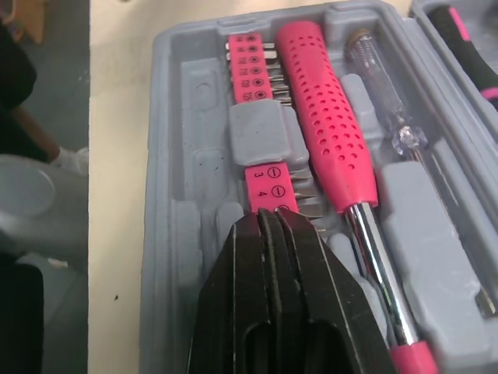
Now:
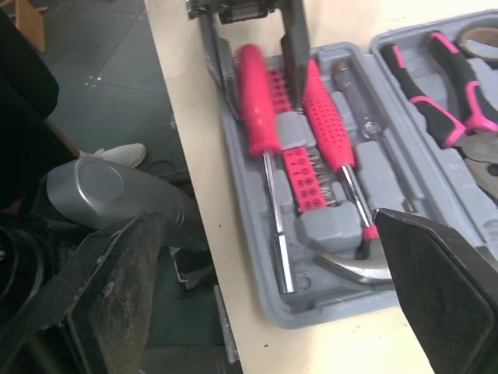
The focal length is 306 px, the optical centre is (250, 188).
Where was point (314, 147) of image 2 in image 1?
[305, 165]
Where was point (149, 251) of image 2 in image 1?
on the gripper
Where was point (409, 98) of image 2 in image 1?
[480, 90]
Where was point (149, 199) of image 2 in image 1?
hidden
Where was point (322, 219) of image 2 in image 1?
hidden
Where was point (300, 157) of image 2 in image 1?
[277, 182]
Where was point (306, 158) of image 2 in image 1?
[288, 184]
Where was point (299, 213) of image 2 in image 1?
hidden
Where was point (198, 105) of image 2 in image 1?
[130, 85]
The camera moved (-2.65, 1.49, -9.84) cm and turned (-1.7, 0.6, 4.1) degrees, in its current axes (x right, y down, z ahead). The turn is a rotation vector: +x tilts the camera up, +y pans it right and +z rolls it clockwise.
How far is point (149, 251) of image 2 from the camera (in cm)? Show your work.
Same point in image 1: it moves with the camera, so can't triangulate
Depth by eye ≈ 8.8 cm
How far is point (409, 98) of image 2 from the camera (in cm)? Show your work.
Same point in image 1: (480, 90)
Lens distortion: small
Corrected for the turn = (480, 90) rotated by (1.7, -0.6, -4.1) degrees = (470, 64)
Shift in x = 470 - 409 = 61 px
Pixels from centre = 470 - 250 = 220 px
Depth = (focal length · move right - pixels from centre · move ahead) / shift = (306 · (-2.65) - 220 · (-9.84)) / 61 = (-810.9 - (-2164.8)) / 61 = 1353.9 / 61 = 22.2 cm
